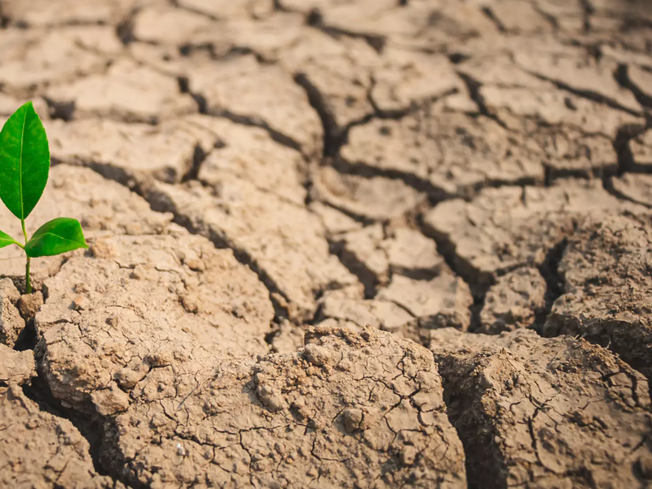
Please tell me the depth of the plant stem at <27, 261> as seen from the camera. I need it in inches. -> It's roughly 10.4 in from the lens.
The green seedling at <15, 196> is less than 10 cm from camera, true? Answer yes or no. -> no
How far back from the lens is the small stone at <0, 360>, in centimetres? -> The small stone at <0, 360> sits about 24.6 cm away.
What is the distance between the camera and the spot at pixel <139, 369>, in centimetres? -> It's about 25.3 cm away.
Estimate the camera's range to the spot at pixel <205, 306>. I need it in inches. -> Approximately 11.4 in.
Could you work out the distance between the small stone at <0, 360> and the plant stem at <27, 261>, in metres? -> The distance is about 0.043 m.
